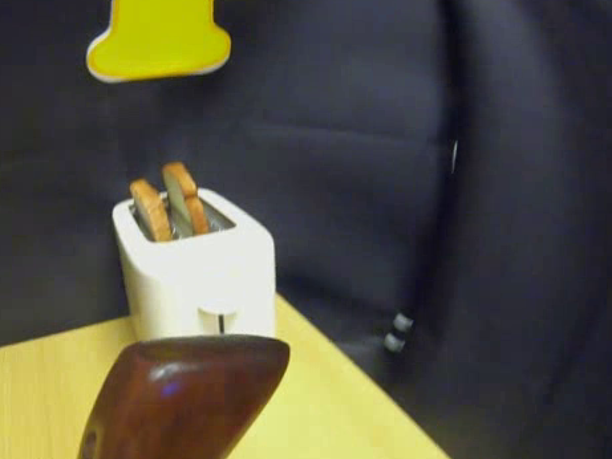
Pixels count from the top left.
**Question:** Between the wooden spoon at <163, 447> and the point at <181, 169>, which is at greater depth?
**Answer:** point at <181, 169>

**Question:** So how far away from us is the point at <223, 155> in this picture (inches)?
**Answer:** 19.2

**Question:** Estimate the distance that separates the point at <159, 88> and the wooden spoon at <163, 447>. Give it in inches.
**Answer:** 16.4

